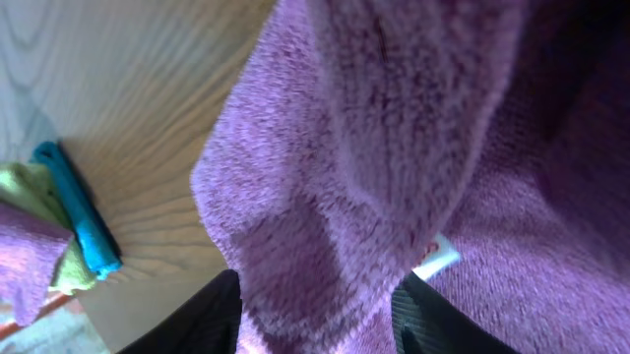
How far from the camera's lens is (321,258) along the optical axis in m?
0.101

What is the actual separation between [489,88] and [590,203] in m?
0.036

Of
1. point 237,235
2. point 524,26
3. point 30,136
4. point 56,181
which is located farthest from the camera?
point 30,136

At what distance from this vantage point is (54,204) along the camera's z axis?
0.324 m

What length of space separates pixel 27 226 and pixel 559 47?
390 millimetres

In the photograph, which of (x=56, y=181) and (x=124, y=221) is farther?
(x=56, y=181)

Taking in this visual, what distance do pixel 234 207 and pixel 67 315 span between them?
1.069m

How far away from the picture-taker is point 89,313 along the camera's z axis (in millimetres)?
703

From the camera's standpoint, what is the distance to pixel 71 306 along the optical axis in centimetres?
89.4

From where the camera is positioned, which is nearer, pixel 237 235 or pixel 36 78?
pixel 237 235

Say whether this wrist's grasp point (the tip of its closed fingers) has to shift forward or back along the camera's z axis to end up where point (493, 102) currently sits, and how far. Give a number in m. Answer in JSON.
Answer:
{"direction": "back", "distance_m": 0.019}

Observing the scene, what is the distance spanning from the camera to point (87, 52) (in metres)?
0.207

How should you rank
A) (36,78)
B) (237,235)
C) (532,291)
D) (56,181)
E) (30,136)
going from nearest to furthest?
(532,291) → (237,235) → (36,78) → (56,181) → (30,136)

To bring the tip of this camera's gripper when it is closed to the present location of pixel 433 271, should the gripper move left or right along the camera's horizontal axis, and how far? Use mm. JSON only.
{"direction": "right", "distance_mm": 39}

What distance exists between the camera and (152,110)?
0.185 meters

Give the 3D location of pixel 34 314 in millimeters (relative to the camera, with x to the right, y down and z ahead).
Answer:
(-296, 148, 338)

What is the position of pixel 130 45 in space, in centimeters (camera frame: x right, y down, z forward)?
(-9.9, -7.1, 17.2)

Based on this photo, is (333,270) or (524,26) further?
(333,270)

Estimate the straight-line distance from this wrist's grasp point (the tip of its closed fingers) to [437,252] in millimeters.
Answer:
40

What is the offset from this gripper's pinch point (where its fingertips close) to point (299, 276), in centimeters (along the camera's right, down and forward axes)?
(-0.4, -0.2, 0.8)

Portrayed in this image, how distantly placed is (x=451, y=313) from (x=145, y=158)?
21.1 cm

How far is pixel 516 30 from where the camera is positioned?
0.227 ft

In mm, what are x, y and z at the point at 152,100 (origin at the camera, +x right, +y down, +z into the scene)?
(-91, -43, 181)

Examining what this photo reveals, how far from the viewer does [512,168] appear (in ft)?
0.265

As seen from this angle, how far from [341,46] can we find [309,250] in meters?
0.063

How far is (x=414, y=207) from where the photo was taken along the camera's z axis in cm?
8.7

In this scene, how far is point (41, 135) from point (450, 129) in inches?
17.34
